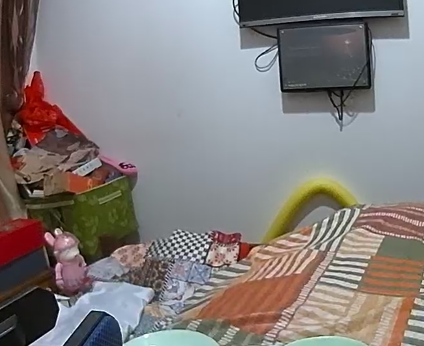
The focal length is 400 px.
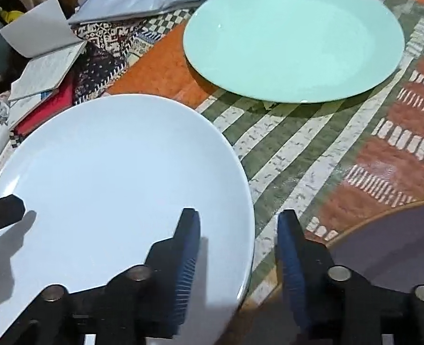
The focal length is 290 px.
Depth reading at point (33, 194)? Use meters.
0.19

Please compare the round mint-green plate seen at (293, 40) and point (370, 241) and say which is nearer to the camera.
point (370, 241)

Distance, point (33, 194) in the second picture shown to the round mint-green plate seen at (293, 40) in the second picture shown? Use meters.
0.23

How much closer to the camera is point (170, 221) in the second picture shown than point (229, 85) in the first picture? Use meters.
1.70

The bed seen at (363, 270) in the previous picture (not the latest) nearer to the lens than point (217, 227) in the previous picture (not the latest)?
Yes

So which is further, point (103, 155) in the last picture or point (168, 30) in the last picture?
point (168, 30) in the last picture

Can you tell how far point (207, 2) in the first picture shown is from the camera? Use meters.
1.83

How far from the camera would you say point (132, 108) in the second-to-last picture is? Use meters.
2.09

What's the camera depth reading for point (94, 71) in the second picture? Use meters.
0.56

